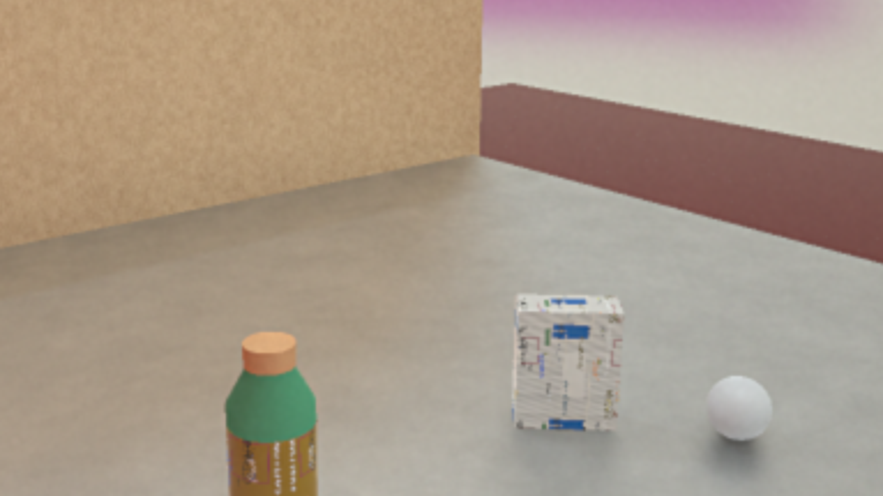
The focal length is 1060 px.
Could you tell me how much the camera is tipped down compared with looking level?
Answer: 19°.
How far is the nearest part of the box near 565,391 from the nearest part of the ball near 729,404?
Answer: 60 millimetres.
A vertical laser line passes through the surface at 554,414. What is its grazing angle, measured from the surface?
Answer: 0°.
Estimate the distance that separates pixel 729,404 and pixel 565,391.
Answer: 108 millimetres.
